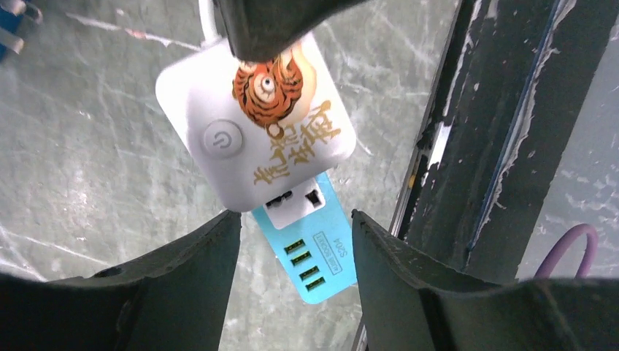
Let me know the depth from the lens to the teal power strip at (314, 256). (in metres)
0.196 metres

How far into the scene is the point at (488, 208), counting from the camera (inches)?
9.9 inches

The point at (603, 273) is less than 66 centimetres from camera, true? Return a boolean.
True

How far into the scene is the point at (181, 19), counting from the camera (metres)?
0.172 metres

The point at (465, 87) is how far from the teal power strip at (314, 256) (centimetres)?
15.8 centimetres

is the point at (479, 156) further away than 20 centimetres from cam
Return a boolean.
True

